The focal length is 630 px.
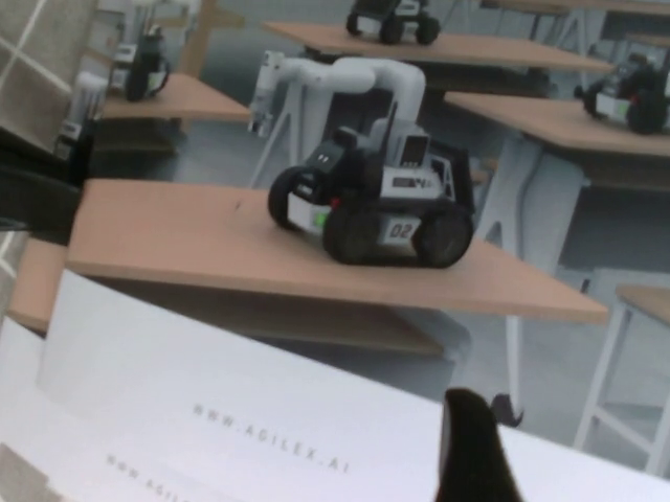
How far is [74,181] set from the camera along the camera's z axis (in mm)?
245

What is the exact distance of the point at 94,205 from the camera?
0.24 meters

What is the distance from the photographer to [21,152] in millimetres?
242

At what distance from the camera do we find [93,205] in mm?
236

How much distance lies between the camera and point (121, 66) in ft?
0.78

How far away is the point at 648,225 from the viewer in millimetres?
175

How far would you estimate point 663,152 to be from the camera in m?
0.18

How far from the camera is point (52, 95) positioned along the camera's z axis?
272 millimetres

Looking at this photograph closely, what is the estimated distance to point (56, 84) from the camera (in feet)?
0.89
